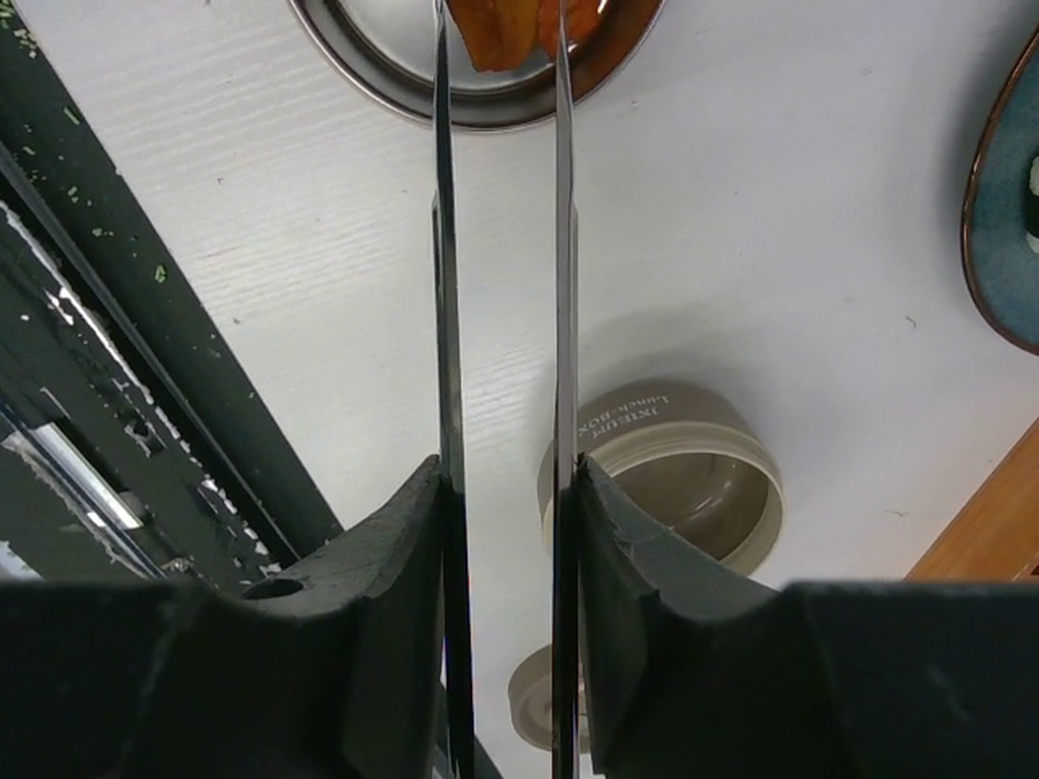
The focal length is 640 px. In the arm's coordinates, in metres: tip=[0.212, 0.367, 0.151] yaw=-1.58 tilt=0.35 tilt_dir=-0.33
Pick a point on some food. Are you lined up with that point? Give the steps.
Food: pixel (504, 31)
Spot straight below the gripper: (476, 259)
Offset right in the picture ~ 0.010 m
Offset up in the picture ~ 0.085 m
Picture right, in the arm's axes = (cos(yaw), sin(yaw)) = (cos(-1.58), sin(-1.58)) = (-0.009, -1.000)
Picture up, in the arm's axes = (-sin(yaw), cos(yaw)) = (1.000, -0.009)
Move = offset right * picture right + offset up * picture up = 0.010 * (-0.009, -1.000) + 0.085 * (1.000, -0.009) = (0.085, -0.011) m
New position = tip + move = (0.212, 0.367) + (0.085, -0.011) = (0.297, 0.356) m
Length of the move = sqrt(0.085**2 + (-0.011)**2) = 0.086 m
Lined up (within 0.02 m)? 0.086 >= 0.02, so no
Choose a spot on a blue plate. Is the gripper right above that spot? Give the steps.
Blue plate: pixel (1000, 263)
Spot straight below the gripper: (476, 259)
Offset right in the picture ~ 0.222 m
Offset up in the picture ~ -0.001 m
Picture right, in the arm's axes = (cos(yaw), sin(yaw)) = (cos(-1.58), sin(-1.58)) = (-0.009, -1.000)
Picture up, in the arm's axes = (-sin(yaw), cos(yaw)) = (1.000, -0.009)
Move = offset right * picture right + offset up * picture up = 0.222 * (-0.009, -1.000) + (-0.001) * (1.000, -0.009) = (-0.003, -0.222) m
New position = tip + move = (0.212, 0.367) + (-0.003, -0.222) = (0.209, 0.145) m
Length of the move = sqrt((-0.003)**2 + (-0.222)**2) = 0.222 m
Lined up (within 0.02 m)? 0.222 >= 0.02, so no
